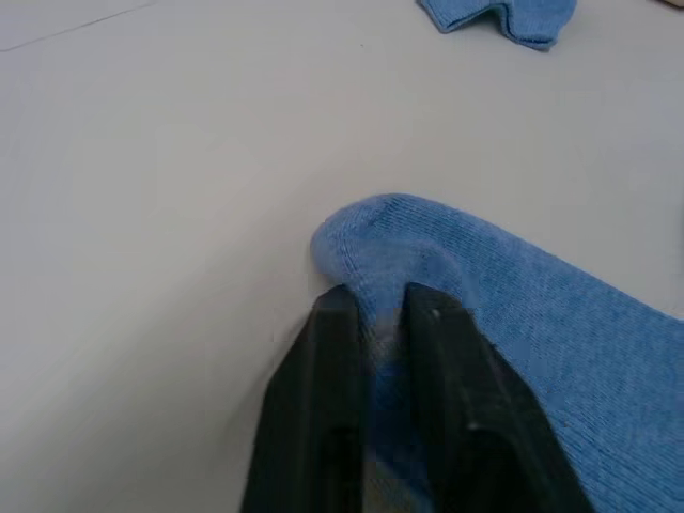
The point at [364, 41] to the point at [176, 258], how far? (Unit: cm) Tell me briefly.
From the point at [364, 41] to the point at [176, 258] it is 13.6 cm.
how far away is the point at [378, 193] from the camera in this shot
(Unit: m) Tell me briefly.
The point at [378, 193] has a depth from the camera of 0.129 m.
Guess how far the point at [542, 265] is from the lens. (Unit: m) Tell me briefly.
The point at [542, 265] is at a depth of 0.116 m.
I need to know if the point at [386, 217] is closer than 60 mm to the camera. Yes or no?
no
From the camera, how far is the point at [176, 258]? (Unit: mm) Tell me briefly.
The distance between the lens and the point at [176, 258] is 108 mm.
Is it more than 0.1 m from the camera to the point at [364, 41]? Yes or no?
yes
